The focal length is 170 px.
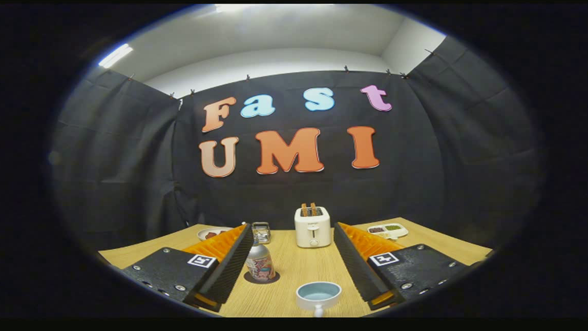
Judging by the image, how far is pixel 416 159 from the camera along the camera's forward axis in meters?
0.834

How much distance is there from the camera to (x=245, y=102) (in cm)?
108.1

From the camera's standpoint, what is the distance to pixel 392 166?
85.6cm

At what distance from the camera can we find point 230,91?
3.718 ft

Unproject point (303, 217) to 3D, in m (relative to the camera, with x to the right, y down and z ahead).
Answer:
(0.038, 0.218, 0.586)

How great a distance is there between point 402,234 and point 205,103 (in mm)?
1637

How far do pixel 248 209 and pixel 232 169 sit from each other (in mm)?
313

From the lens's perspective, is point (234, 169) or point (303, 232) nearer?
point (303, 232)

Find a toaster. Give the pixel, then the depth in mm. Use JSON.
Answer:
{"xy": [312, 227], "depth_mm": 546}

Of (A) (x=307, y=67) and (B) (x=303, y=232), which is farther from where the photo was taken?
(A) (x=307, y=67)

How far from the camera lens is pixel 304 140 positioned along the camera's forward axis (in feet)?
3.143

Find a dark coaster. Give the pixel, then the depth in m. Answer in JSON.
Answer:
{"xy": [250, 278], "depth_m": 0.367}

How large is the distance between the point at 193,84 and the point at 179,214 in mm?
1460

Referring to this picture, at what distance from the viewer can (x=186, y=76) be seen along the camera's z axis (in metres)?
1.372

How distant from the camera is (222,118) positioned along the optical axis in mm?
1115

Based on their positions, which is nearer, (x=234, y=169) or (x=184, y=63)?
(x=234, y=169)

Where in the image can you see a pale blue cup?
[318,294]

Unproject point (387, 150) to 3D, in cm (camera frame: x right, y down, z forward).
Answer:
(55.0, -9.9, 87.0)

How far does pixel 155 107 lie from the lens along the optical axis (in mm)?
992

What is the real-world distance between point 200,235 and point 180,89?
1.703 m
